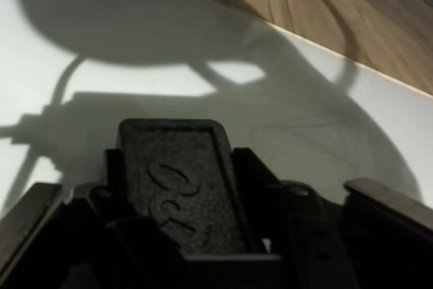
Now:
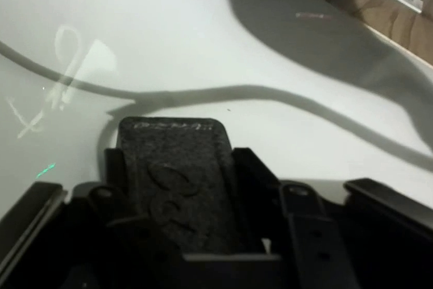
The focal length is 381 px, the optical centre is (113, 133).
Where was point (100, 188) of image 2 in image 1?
on the gripper
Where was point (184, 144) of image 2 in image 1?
moved
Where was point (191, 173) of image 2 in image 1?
moved
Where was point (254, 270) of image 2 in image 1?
on the gripper
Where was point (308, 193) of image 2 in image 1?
on the gripper
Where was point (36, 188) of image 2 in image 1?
on the gripper
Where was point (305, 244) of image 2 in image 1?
on the gripper
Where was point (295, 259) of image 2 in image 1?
on the gripper
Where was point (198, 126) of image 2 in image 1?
moved
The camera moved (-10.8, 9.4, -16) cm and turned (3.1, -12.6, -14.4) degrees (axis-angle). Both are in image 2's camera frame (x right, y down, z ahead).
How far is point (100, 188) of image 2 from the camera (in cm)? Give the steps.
Match in image 1: it moves with the camera, so can't triangulate
Estimated depth ~ 12.5 cm
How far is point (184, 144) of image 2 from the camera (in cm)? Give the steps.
Match in image 1: it moved, so can't triangulate
Estimated depth ~ 16.4 cm
